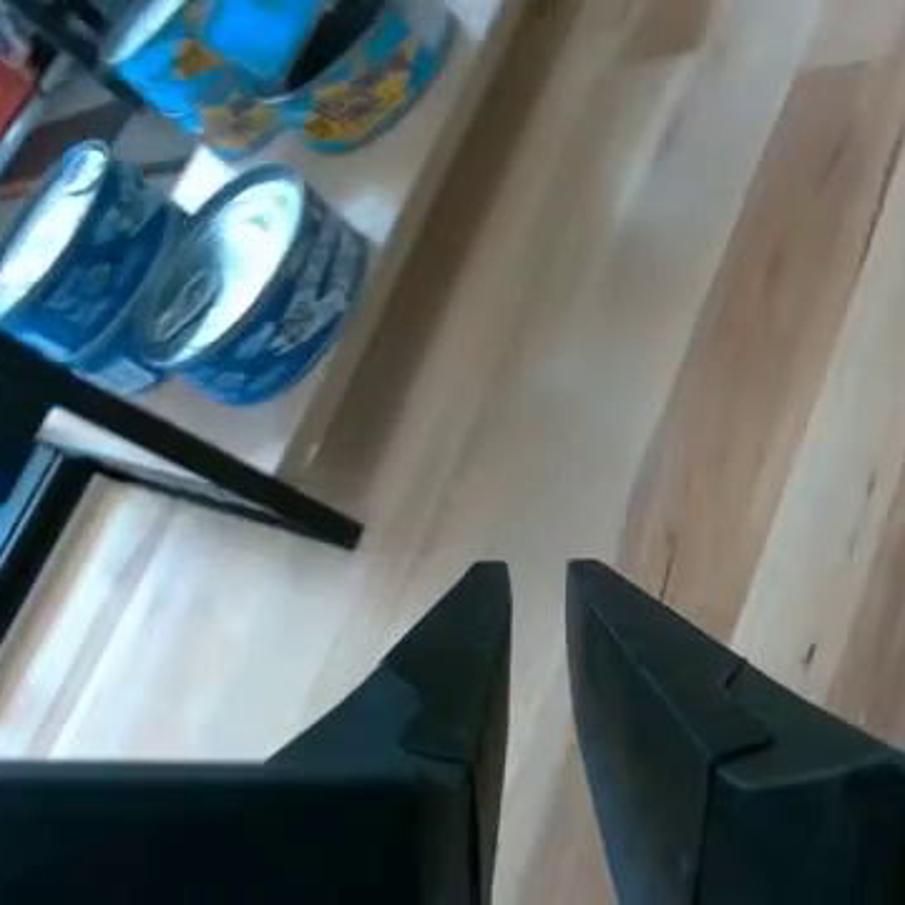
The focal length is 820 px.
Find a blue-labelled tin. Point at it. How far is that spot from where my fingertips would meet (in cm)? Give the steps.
Where the fingertips would meet: pixel (546, 603), depth ≈ 11.0 cm
Blue-labelled tin: pixel (240, 325), depth ≈ 26.1 cm
Forward = object depth − fingertip depth = 26.1 − 11.0 = 15.1 cm
Right of the fingertips ≈ -8.4 cm
Down from the fingertips ≈ -6.3 cm
Distance = √(forward² + right² + down²) = √(15.1² + (-8.4)² + (-6.3)²) = 18.4 cm
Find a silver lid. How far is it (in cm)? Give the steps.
Pixel: (240, 242)
Edge pixels: (174, 360), (274, 177)
Apparent span = √((274 − 174)² + (360 − 177)²) = 209 px
Real span ≈ 7.6 cm
Depth = focal length × real span ÷ apparent span = 820 × 7.6 ÷ 209 = 29.8 cm
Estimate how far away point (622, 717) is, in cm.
7.9
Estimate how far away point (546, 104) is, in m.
0.349
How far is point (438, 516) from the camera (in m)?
0.280
